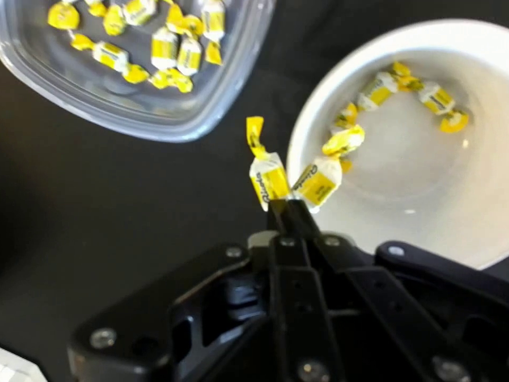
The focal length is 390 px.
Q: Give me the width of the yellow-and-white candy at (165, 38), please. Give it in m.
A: Best guess: 0.019 m.
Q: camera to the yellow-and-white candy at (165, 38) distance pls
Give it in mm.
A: That's 279 mm.
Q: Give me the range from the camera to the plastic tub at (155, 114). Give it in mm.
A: 276 mm.
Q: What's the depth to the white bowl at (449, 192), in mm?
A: Somewhere near 287 mm.
